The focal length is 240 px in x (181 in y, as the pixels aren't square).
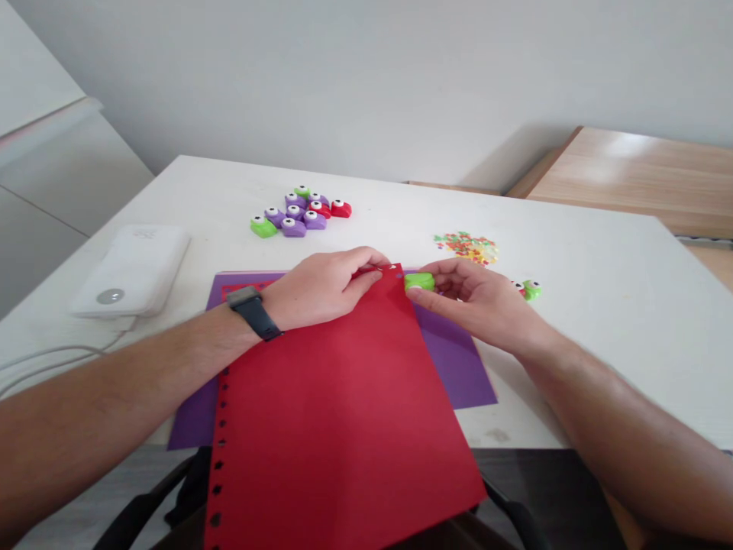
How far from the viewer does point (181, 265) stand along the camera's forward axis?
294 mm

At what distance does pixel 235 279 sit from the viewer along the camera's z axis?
11.63 inches

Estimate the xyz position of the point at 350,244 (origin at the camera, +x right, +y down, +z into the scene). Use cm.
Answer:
(-2.4, -6.0, 35.0)

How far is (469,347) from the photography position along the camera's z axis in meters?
0.280

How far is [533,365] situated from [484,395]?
0.261ft

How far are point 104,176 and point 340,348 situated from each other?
2.444ft

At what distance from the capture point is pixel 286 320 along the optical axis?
0.201 meters

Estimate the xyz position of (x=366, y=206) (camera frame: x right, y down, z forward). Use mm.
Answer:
(0, -156, 404)

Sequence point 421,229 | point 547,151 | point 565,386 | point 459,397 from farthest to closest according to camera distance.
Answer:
point 547,151
point 421,229
point 459,397
point 565,386

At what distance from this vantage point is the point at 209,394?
0.722 ft

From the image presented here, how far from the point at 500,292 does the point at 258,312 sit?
0.677ft

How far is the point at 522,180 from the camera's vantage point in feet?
2.860

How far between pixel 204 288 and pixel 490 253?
405 millimetres

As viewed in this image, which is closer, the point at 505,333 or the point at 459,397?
the point at 505,333

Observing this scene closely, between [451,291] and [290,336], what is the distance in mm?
196

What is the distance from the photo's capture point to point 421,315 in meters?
0.305

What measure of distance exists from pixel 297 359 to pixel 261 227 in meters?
0.225

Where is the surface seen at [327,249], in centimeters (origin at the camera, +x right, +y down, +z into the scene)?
(-5.5, -4.9, 34.1)

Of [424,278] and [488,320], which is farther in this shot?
[424,278]

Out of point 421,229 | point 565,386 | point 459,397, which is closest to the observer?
point 565,386

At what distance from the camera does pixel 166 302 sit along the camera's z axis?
26.6 cm

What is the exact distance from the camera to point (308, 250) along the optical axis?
1.096 ft
